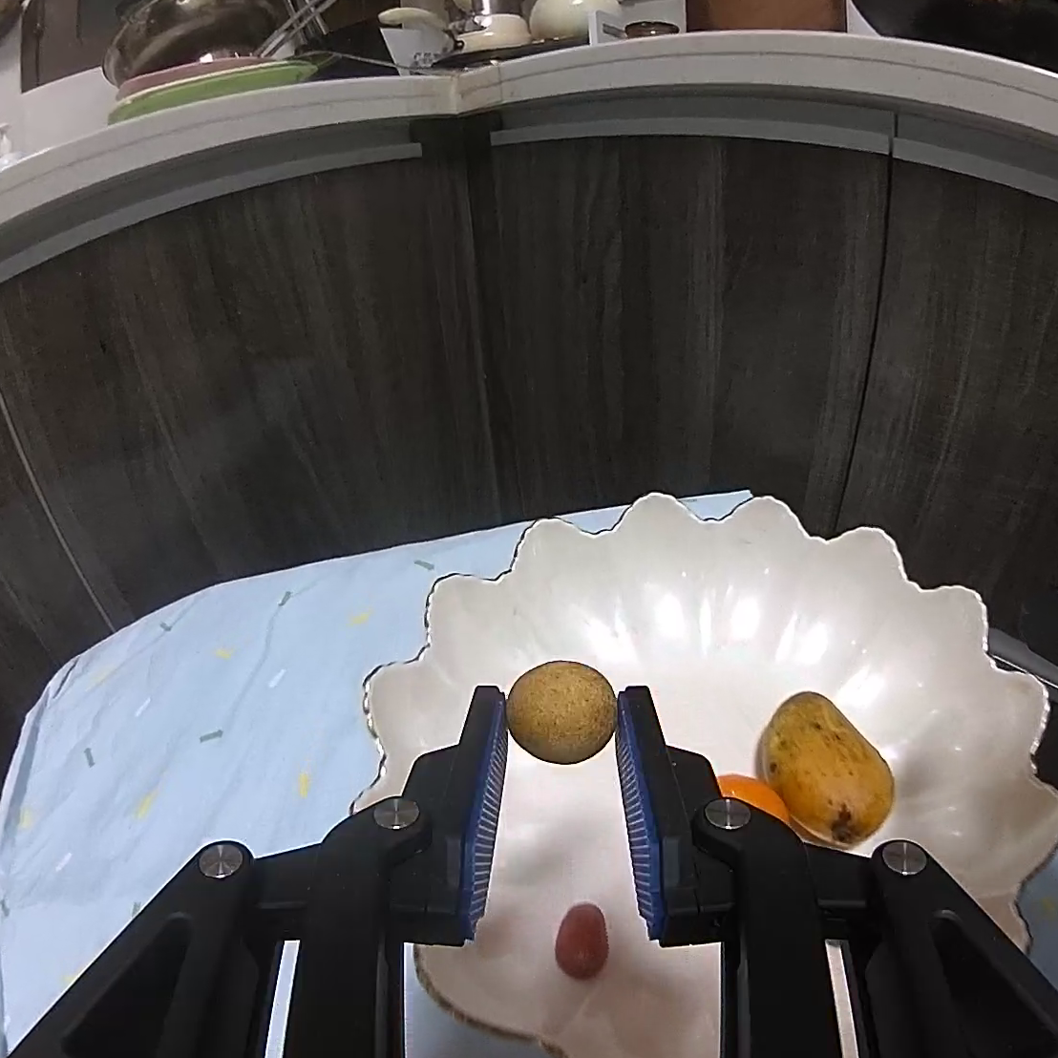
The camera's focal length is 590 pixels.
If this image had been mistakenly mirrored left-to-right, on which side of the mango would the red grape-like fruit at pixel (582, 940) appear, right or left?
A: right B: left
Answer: A
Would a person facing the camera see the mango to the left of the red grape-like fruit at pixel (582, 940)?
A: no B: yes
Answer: B
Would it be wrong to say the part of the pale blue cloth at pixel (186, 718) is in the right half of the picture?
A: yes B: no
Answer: A
